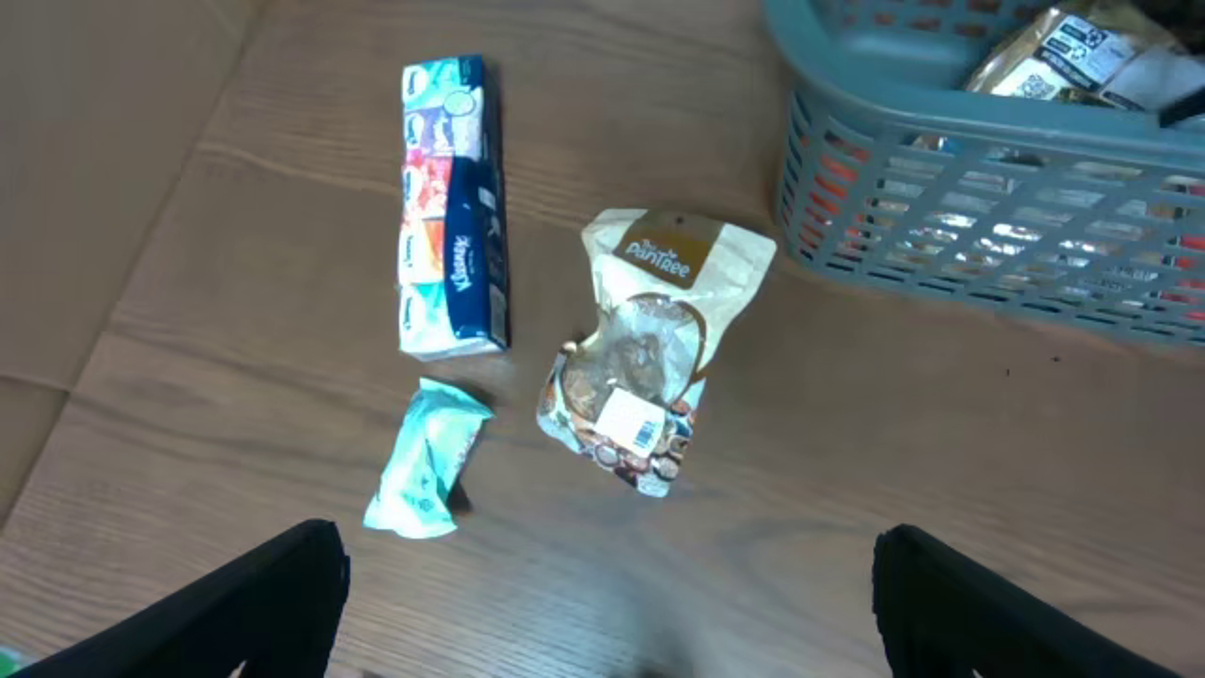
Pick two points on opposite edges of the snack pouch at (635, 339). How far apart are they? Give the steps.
True size ~ 20.4 cm
Endpoints: (585, 455), (689, 217)
Apparent size = sqrt((689 - 585)**2 + (455 - 217)**2) = 260 px
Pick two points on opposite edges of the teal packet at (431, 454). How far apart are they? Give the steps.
True size ~ 11.5 cm
Endpoints: (405, 536), (453, 389)
Apparent size = sqrt((453 - 405)**2 + (536 - 389)**2) = 155 px
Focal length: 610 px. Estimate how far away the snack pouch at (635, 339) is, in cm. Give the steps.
Distance = focal length * true size / apparent size = 610 * 20.4 / 260 = 47.9 cm
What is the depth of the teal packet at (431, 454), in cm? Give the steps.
Distance = focal length * true size / apparent size = 610 * 11.5 / 155 = 45.3 cm
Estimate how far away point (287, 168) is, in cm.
59.1
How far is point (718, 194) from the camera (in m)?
0.540
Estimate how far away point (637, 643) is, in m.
0.448
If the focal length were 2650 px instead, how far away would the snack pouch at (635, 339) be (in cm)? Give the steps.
Distance = focal length * true size / apparent size = 2650 * 20.4 / 260 = 207.9 cm
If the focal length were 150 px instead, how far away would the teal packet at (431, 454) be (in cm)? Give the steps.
Distance = focal length * true size / apparent size = 150 * 11.5 / 155 = 11.1 cm
